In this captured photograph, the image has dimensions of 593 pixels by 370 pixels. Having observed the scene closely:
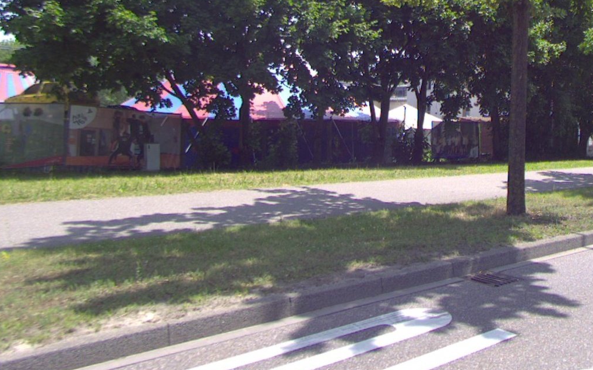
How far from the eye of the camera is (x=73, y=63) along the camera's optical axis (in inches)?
692

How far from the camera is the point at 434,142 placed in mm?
26085

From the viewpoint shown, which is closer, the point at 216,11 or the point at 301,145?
the point at 216,11

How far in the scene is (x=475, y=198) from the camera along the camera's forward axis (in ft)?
34.3

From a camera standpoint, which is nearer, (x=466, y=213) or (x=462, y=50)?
(x=466, y=213)

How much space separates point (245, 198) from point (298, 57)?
7.77 metres

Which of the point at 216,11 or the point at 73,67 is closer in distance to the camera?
the point at 216,11

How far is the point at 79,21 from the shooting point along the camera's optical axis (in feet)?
50.5

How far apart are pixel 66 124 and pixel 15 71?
325 centimetres

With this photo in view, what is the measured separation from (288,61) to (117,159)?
6.34 meters

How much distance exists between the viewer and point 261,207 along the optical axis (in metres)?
9.25

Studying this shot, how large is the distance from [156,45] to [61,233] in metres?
9.30

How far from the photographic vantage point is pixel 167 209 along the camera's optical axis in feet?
29.2

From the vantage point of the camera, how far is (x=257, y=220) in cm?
818

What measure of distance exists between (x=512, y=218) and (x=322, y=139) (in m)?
20.3

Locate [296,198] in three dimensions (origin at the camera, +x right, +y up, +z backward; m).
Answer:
(0.03, -0.21, -10.19)

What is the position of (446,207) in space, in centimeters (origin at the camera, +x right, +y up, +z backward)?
(250, -37, -945)

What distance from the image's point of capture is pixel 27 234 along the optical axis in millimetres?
7194

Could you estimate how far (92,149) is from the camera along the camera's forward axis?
60.9 feet

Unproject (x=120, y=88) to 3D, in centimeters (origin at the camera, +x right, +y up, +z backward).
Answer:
(-469, 255, -1631)

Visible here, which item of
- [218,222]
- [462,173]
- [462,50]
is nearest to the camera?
[218,222]

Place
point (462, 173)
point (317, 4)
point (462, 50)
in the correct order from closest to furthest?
point (462, 173) < point (317, 4) < point (462, 50)

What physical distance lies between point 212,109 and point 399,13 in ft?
21.4
